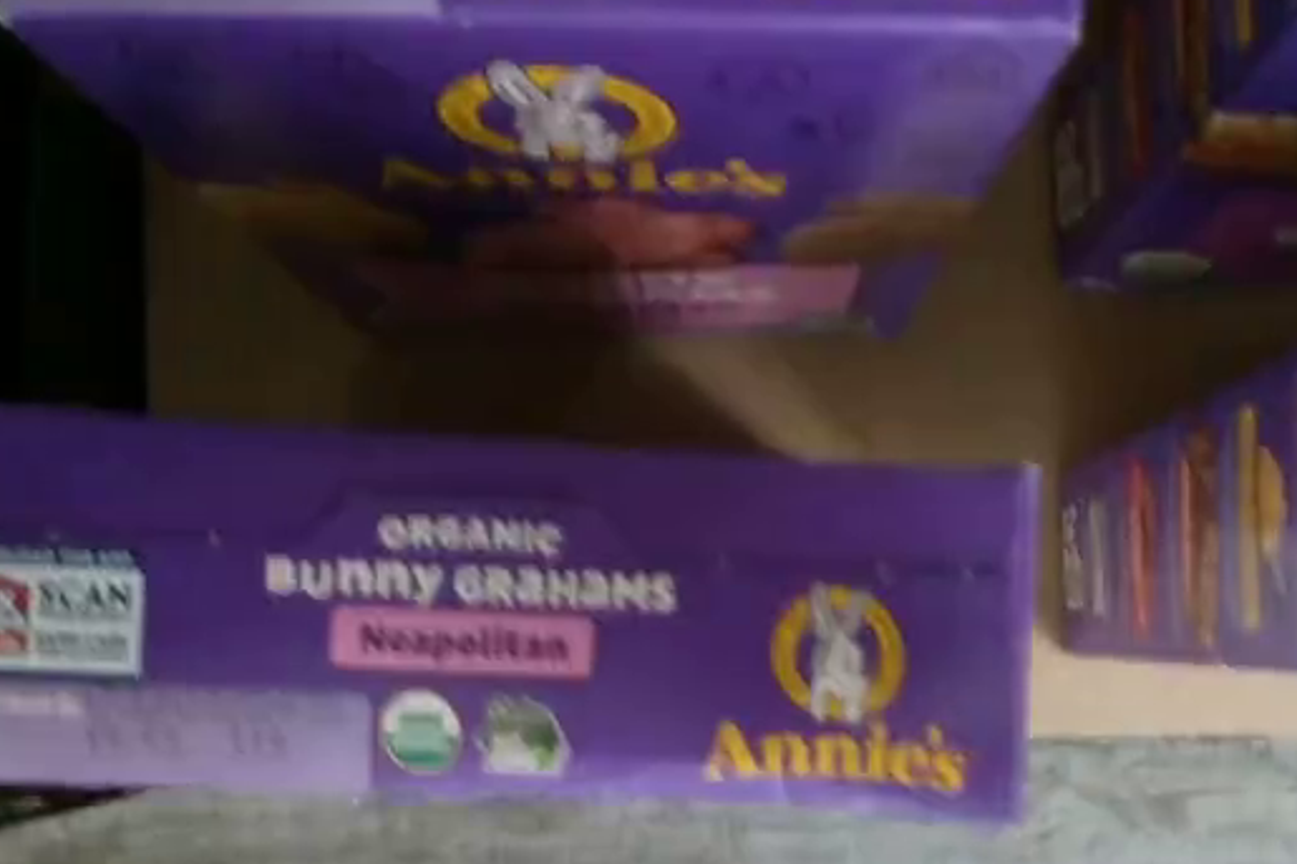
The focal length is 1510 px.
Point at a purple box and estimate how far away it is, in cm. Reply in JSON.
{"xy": [157, 603], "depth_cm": 18.2}
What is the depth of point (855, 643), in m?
0.181
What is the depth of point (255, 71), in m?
0.207
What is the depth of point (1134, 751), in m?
0.448
